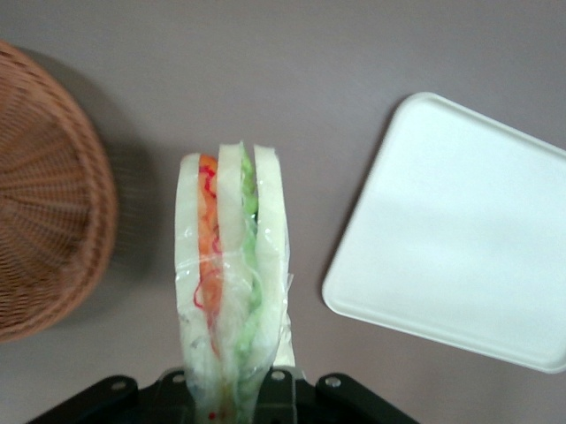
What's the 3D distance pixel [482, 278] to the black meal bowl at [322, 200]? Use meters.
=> no black meal bowl in this image
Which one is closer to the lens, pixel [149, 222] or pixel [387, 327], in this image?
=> pixel [149, 222]
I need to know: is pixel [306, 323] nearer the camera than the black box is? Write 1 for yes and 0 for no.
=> not in the image
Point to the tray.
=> [461, 230]
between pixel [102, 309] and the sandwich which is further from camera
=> pixel [102, 309]
